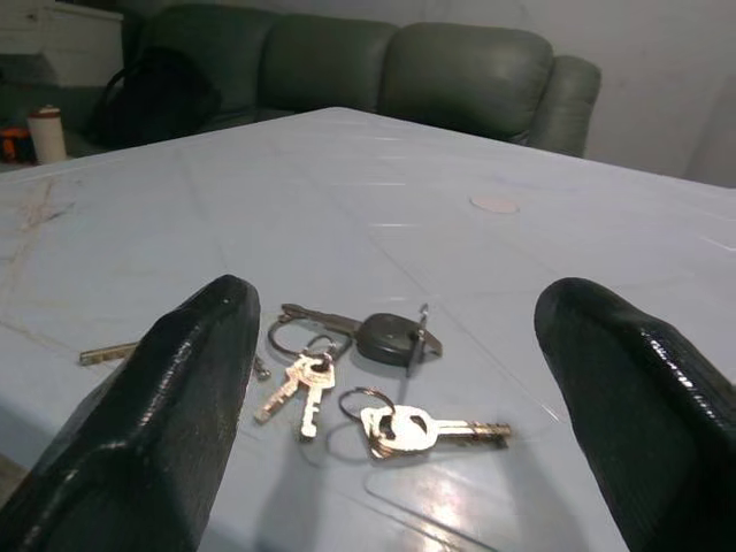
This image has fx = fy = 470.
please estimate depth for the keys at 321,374 about 212 millimeters
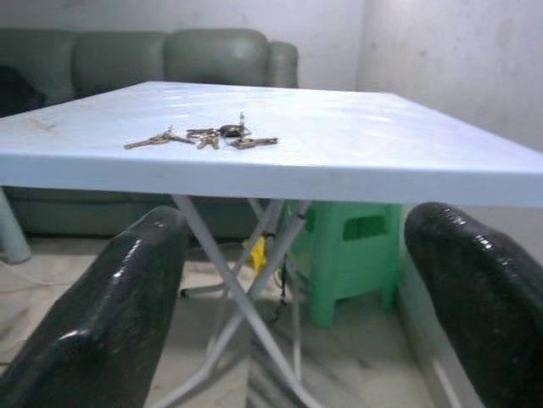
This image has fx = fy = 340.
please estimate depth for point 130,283 about 64 millimeters
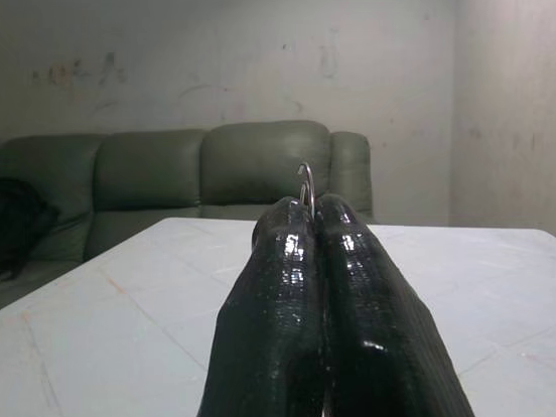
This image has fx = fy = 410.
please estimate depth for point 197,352 about 399 millimeters
